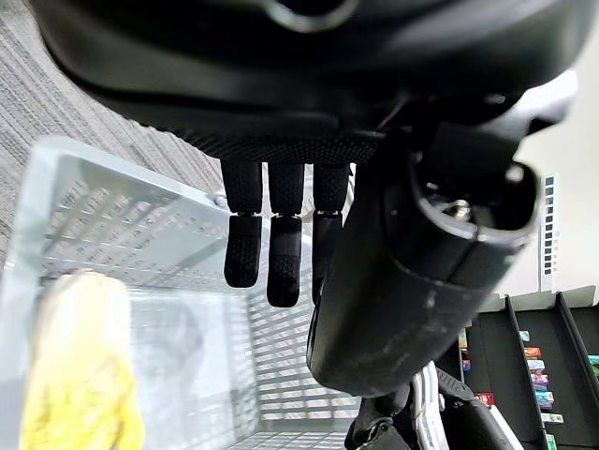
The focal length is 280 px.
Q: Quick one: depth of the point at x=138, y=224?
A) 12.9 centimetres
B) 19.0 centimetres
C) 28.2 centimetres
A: C
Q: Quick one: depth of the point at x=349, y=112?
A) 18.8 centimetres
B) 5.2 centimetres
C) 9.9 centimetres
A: B
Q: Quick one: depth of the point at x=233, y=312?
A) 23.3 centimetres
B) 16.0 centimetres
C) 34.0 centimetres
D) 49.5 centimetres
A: D
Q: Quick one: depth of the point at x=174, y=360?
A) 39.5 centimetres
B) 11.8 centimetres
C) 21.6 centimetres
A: A
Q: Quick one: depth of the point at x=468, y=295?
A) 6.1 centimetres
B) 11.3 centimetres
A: A
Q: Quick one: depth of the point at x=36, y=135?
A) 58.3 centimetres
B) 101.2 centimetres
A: A
